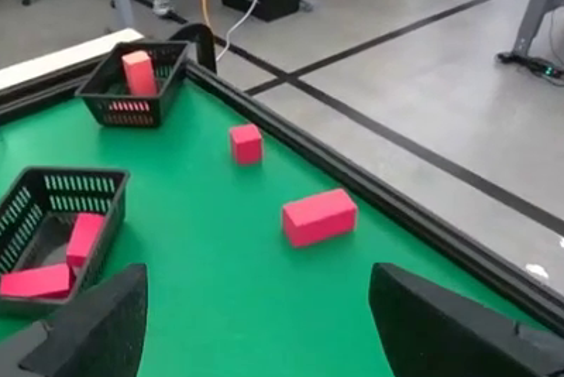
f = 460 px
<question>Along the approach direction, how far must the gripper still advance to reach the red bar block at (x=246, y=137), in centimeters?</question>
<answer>About 39.7 cm.</answer>
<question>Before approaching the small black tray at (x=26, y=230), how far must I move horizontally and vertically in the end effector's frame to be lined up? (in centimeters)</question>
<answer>19.4 cm to the left / 12.4 cm down.</answer>
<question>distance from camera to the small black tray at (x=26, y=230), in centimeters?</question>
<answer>About 43.8 cm.</answer>
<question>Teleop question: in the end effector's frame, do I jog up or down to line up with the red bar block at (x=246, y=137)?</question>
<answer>Down.</answer>
